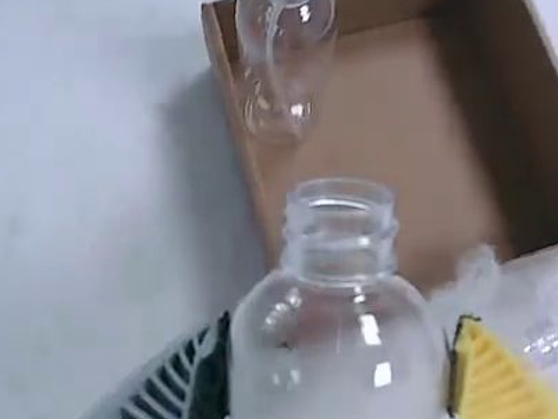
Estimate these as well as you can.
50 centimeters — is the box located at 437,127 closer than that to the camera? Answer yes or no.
Yes
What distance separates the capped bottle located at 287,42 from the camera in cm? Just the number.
26.0
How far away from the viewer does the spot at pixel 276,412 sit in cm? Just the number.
11.9
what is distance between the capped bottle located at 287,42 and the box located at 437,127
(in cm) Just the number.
11.8
